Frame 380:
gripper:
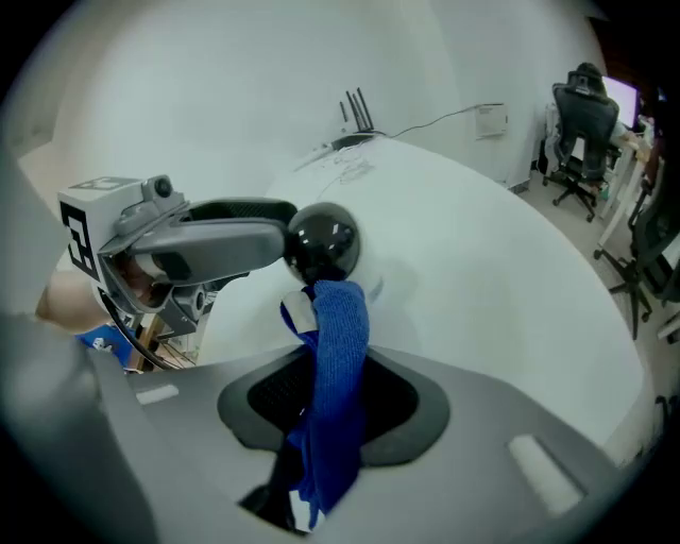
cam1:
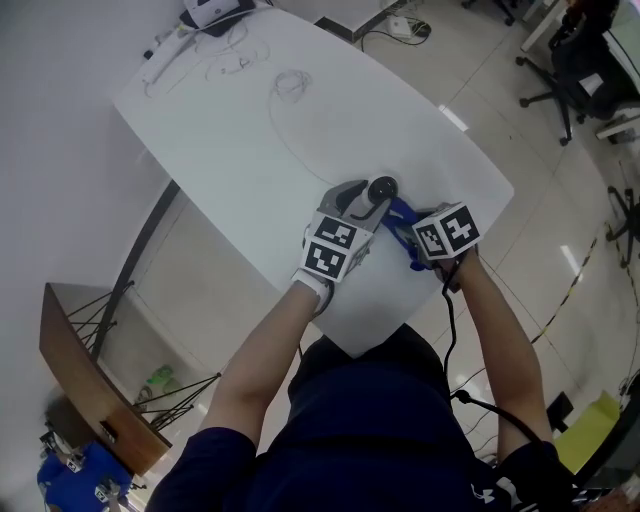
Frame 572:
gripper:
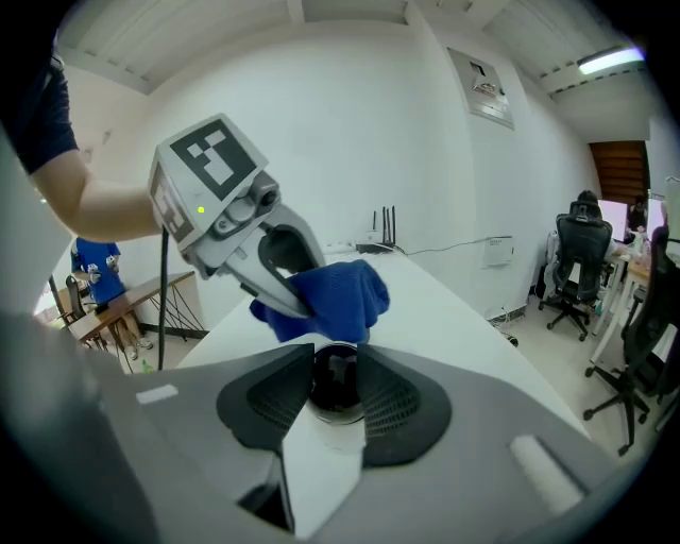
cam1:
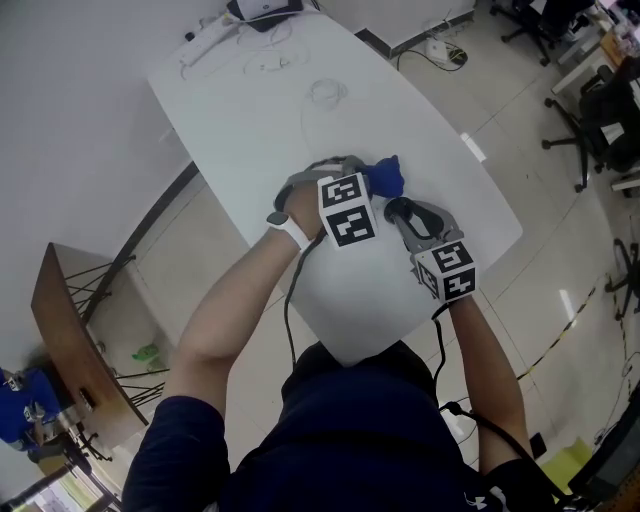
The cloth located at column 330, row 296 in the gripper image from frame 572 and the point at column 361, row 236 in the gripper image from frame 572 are 71cm apart.
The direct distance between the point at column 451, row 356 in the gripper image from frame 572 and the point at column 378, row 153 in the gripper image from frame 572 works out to 106cm.
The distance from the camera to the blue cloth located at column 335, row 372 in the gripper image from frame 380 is 8cm.
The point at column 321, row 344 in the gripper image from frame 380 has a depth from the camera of 9cm.
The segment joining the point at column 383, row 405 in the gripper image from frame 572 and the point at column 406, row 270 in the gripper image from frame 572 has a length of 53cm.
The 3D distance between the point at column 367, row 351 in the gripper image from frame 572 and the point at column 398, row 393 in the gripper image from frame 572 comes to 4cm.
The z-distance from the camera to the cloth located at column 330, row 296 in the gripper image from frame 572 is 14cm.
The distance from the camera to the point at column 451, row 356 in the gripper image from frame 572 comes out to 20cm.
